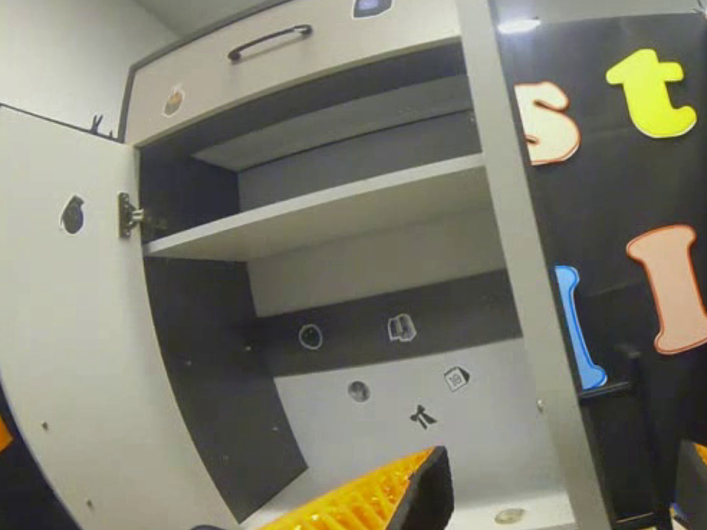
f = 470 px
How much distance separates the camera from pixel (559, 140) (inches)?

35.5

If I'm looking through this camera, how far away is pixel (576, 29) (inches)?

36.9

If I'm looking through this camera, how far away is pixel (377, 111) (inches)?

23.6

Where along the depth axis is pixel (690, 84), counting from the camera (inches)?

32.7

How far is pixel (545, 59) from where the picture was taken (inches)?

37.1

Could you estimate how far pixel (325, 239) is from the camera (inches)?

27.0

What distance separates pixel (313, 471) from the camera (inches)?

28.7

